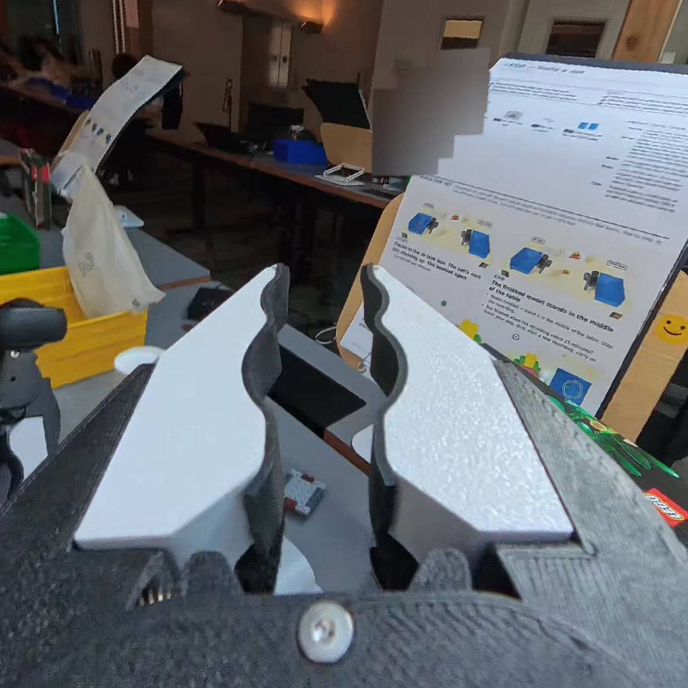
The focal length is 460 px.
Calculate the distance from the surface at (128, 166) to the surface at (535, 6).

398.9 centimetres

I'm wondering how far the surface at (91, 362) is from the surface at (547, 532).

73.1 centimetres

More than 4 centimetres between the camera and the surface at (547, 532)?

yes

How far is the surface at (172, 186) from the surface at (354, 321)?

450.6 centimetres

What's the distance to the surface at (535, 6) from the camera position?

390.0 centimetres

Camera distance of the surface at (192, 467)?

7.4 centimetres

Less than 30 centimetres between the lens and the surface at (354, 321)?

no

